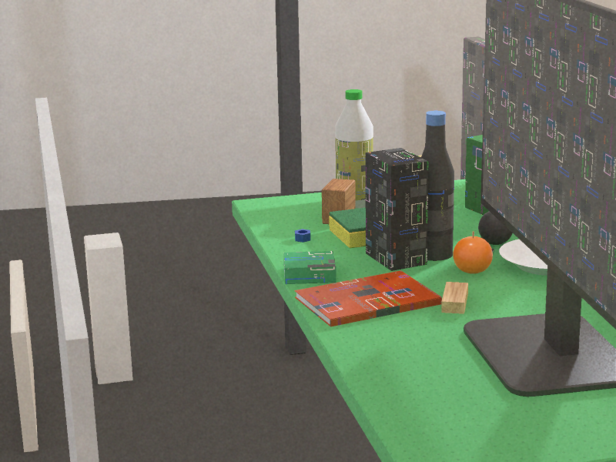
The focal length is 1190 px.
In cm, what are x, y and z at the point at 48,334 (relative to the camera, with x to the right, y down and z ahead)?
(-86.8, 34.6, 397.6)

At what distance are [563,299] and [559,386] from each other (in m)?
0.115

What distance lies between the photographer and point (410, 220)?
182.1 centimetres

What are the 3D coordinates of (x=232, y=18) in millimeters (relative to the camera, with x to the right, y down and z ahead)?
(-326, -925, 5170)

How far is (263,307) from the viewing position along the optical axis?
4.159m

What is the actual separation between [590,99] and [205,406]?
231.7 cm

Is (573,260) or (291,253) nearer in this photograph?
(573,260)

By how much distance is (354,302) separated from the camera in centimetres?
168.5

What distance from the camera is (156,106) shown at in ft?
17.213

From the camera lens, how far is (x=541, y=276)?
70.90 inches

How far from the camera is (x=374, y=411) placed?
1397 mm

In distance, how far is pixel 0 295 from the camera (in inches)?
170.17

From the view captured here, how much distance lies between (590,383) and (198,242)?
3.481 m

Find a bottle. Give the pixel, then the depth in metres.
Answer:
(439,189), 1.835 metres

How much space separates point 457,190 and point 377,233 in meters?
0.416

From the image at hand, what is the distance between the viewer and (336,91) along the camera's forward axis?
533.7 cm

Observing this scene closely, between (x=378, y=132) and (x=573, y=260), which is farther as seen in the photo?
(x=378, y=132)

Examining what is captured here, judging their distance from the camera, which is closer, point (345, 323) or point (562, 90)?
point (562, 90)
